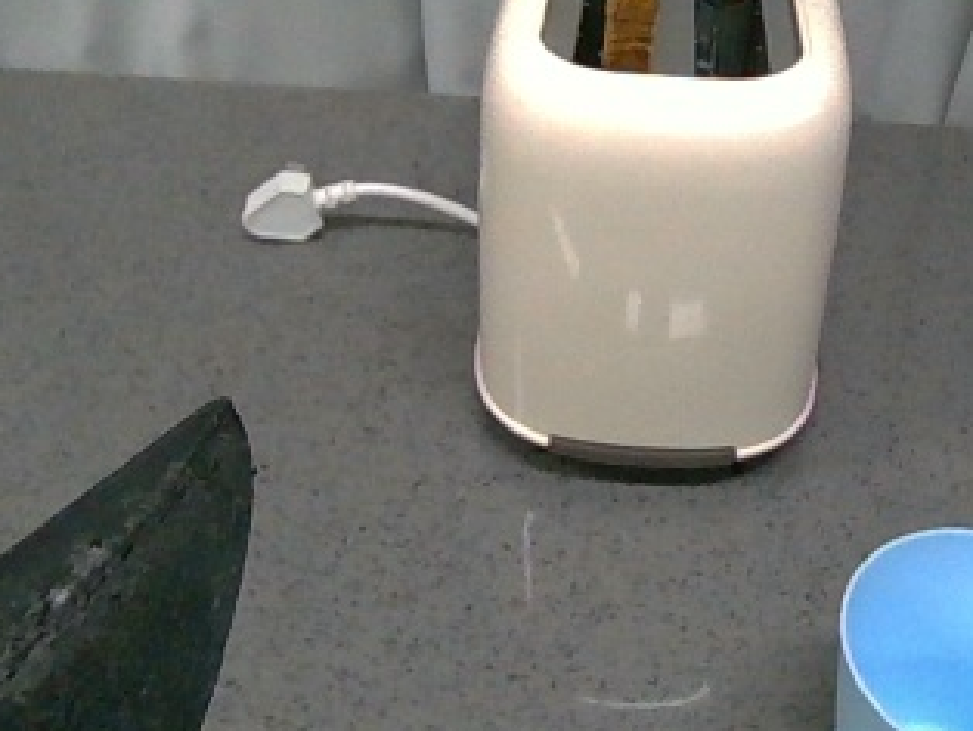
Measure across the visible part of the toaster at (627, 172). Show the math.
Real span: about 12.3 cm
Opposite edges: (482, 168), (841, 179)
Apparent span = sqrt((841 - 482)^2 + (179 - 168)^2) = 359 px
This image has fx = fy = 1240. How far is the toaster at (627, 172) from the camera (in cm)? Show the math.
Depth = focal length * real span / apparent span = 1240 * 12.3 / 359 = 42.5 cm
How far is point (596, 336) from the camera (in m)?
0.437
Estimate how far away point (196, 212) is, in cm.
61.5
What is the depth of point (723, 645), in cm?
41.9
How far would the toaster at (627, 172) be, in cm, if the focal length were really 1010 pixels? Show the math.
Depth = focal length * real span / apparent span = 1010 * 12.3 / 359 = 34.6 cm
